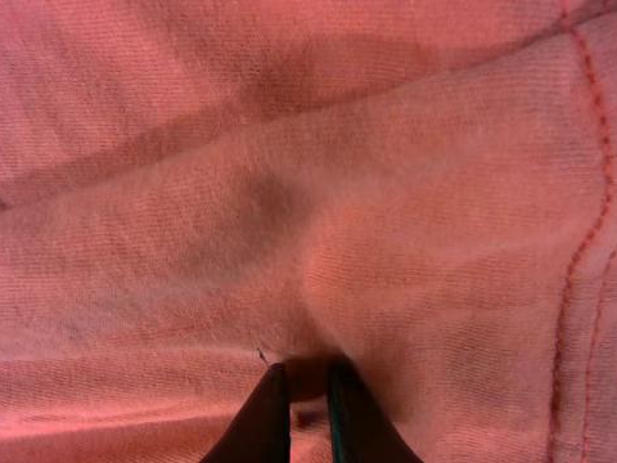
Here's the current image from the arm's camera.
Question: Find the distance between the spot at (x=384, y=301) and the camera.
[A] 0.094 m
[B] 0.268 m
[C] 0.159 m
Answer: [A]

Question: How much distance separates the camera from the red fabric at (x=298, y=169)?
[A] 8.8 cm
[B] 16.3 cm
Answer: [A]

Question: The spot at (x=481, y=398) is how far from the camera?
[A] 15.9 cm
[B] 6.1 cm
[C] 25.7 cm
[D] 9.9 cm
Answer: [D]

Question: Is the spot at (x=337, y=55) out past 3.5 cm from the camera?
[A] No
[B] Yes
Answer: [B]

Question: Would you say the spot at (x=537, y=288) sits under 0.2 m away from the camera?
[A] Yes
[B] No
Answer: [A]

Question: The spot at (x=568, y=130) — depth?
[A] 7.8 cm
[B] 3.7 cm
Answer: [A]

